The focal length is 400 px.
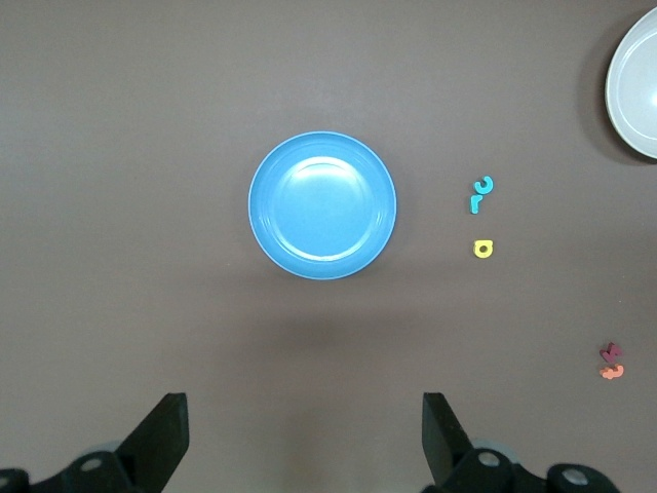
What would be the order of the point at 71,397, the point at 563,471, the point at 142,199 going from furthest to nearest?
the point at 71,397 → the point at 142,199 → the point at 563,471

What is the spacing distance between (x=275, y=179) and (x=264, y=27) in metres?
0.196

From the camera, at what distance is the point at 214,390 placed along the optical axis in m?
0.604

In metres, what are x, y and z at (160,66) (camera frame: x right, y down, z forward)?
(-0.227, -0.246, 0.524)

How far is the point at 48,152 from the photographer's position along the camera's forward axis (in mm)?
547

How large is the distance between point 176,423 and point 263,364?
1.547ft

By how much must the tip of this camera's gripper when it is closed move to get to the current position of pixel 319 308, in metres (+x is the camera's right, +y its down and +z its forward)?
(-0.007, 0.021, 0.415)

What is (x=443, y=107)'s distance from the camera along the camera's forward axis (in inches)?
20.80

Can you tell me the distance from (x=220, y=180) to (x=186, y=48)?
17.5 cm

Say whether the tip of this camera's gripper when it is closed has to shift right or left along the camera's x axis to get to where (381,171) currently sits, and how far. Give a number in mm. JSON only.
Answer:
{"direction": "right", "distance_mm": 76}

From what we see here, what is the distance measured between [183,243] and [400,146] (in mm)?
333

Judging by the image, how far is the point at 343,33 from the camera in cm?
51.4

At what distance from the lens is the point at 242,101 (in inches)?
20.89

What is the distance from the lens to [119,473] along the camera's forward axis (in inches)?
3.91

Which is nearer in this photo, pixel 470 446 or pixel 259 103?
pixel 470 446

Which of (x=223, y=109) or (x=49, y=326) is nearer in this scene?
(x=223, y=109)

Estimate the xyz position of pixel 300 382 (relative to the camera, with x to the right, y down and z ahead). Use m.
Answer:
(-0.047, 0.198, 0.600)

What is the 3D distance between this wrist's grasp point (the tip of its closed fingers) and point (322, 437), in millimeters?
504

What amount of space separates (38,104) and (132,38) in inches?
6.27

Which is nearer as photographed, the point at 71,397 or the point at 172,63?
the point at 172,63

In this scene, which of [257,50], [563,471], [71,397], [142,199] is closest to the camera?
[563,471]

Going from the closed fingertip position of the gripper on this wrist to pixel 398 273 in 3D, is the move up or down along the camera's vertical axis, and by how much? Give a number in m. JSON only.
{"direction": "up", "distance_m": 0.030}

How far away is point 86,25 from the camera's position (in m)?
0.517

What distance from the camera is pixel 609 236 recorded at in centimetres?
55.4

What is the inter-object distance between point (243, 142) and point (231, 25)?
14.9cm

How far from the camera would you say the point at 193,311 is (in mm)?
583

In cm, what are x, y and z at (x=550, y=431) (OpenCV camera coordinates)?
(33.8, 27.9, 60.8)
